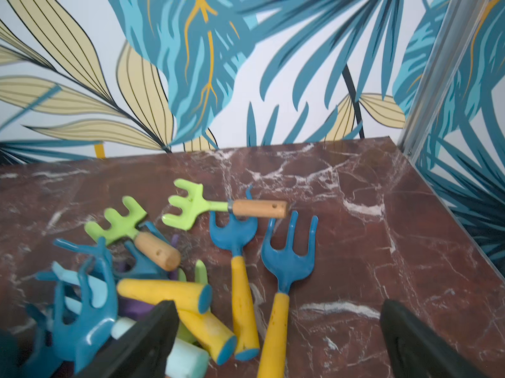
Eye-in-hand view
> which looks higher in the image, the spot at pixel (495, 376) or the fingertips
In the image, the fingertips appear higher than the spot at pixel (495, 376).
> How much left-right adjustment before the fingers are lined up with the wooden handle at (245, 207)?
Just about 4.8cm left.
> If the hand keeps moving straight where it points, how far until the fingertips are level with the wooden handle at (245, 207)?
About 20.3cm, forward only.
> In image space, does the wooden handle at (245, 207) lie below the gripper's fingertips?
No.
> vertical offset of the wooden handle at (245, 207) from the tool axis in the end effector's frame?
You'd move 7.5cm down.
